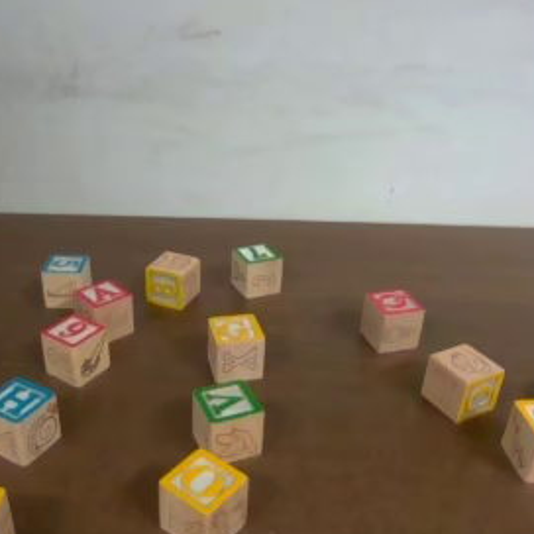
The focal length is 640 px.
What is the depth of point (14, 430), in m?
0.33
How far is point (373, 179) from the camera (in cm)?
61.3
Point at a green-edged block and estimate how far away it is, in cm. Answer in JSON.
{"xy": [230, 401], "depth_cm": 34.3}
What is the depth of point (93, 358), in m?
0.41
